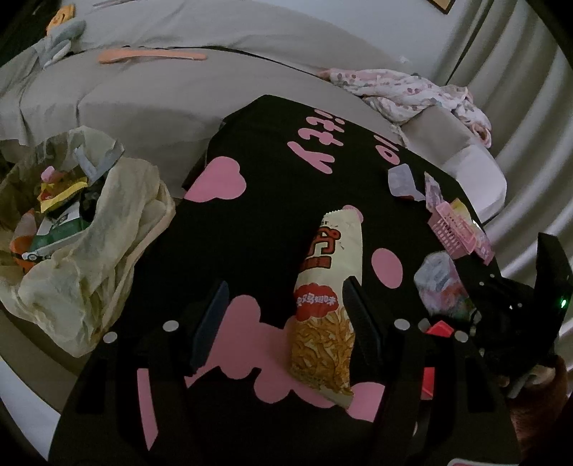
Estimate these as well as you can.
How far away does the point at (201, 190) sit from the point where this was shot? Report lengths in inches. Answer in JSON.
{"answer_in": 7.8}
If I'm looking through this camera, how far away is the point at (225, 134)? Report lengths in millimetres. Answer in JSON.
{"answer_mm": 278}
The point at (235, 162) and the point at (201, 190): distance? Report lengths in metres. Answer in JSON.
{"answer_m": 0.057}
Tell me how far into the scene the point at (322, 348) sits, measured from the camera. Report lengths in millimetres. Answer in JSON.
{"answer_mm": 114}
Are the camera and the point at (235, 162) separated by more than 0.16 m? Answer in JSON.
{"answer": true}
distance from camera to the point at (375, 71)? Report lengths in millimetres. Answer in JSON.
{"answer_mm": 723}
